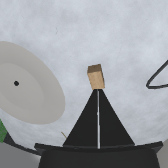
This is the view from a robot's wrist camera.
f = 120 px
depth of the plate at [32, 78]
Its depth is about 22.5 cm.

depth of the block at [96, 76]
Its depth is about 18.3 cm.

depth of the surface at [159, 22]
Its depth is about 14.0 cm.

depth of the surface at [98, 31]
Its depth is about 16.3 cm.

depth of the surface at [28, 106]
Its depth is about 28.5 cm.

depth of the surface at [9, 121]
Its depth is about 36.6 cm.

